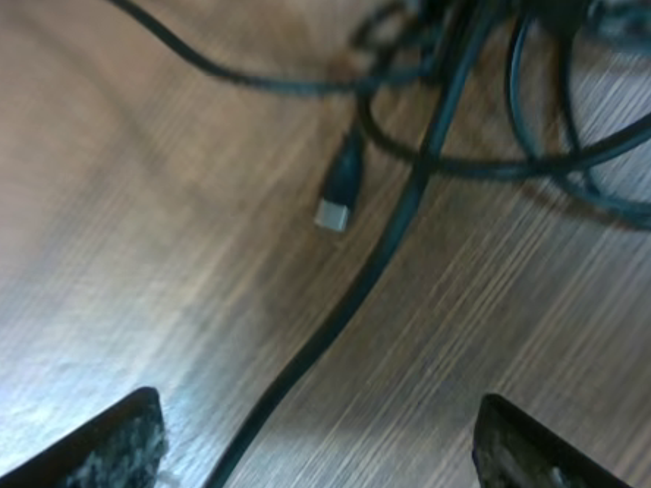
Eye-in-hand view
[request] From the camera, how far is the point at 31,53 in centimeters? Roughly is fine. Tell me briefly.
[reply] 14 cm from the camera.
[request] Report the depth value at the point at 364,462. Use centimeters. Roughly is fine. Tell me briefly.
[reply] Looks like 14 cm.
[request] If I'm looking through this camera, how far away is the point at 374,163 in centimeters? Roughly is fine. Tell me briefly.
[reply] That's 14 cm.
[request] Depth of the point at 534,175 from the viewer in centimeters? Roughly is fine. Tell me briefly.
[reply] I'd say 15 cm.
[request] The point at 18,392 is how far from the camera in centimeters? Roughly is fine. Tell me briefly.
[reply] Its depth is about 14 cm.
